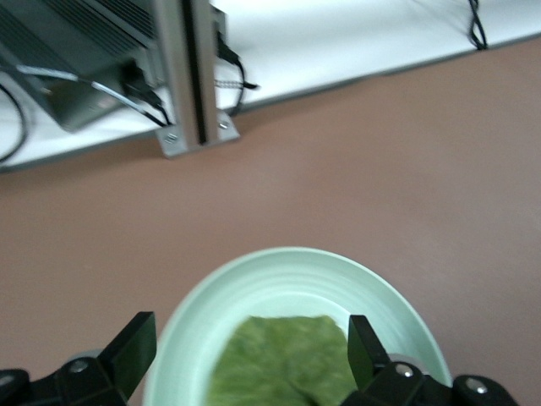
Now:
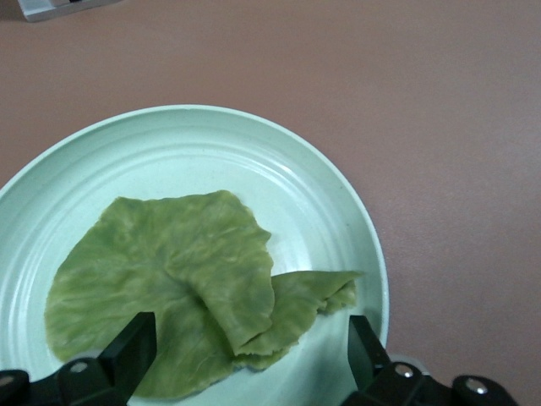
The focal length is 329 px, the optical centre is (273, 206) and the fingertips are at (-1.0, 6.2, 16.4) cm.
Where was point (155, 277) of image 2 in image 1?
[282, 385]
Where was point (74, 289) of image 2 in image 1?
[223, 391]
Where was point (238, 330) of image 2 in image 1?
out of view
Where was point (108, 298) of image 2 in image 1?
[248, 400]
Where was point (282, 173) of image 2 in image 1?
[365, 302]
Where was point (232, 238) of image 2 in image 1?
[335, 356]
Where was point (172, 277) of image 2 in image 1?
[295, 387]
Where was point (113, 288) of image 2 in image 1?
[251, 392]
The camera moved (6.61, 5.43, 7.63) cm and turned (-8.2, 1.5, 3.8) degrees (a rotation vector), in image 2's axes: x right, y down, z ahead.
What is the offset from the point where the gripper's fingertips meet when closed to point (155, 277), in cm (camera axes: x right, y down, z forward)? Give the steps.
Match in image 1: (282, 385)
Lens distortion: small
Without the rotation = (282, 385) rotated by (8.2, -1.5, -3.8) degrees = (283, 327)
Parallax in x = 283 - 155 = 128 px
Pixels from centre = 283 - 273 = 10 px
Depth = (focal length × move right - pixels from centre × move ahead) / parallax = (329 × 6.61 - 10 × 7.63) / 128 = (2174.69 - 76.3) / 128 = 2098.39 / 128 = 16.4 cm
Right of the camera = (x - centre x) × depth / focal length = (155 - 273) × 16.4 / 329 = -5.9 cm
Down from the camera = (y - centre y) × depth / focal length = (277 - 206) × 16.4 / 329 = 3.5 cm
From the fingertips = (right, down, depth) - fingertips = (-5.9, 3.5, 16.4) - (-1.0, 6.2, 16.4) = (-4.9, -2.7, 0.0) cm
Between the fingers? no
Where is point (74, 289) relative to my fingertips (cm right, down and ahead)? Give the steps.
Match in image 1: (223, 391)
Lens distortion: small
Without the rotation = (223, 391) rotated by (8.2, -1.5, -3.8) degrees = (228, 337)
Parallax in x = 228 - 74 = 154 px
Pixels from centre = 228 - 273 = -45 px
Depth = (focal length × move right - pixels from centre × move ahead) / parallax = (329 × 6.61 - (-45) × 7.63) / 154 = (2174.69 - (-343.35)) / 154 = 2518.04 / 154 = 16.4 cm
Right of the camera ≈ -10.1 cm
Down from the camera ≈ 4.2 cm
From the fingertips = (right, down, depth) - fingertips = (-10.1, 4.2, 16.4) - (-1.0, 6.2, 16.4) = (-9.1, -2.0, 0.0) cm
Between the fingers? no
